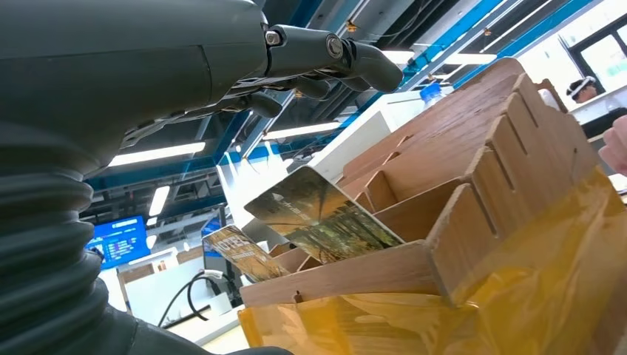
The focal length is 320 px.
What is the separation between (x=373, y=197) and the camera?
0.715ft

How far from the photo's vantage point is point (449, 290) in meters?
0.090

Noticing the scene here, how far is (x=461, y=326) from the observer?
93 mm

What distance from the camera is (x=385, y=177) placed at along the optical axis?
0.227m

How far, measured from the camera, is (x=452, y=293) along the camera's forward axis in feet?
0.297
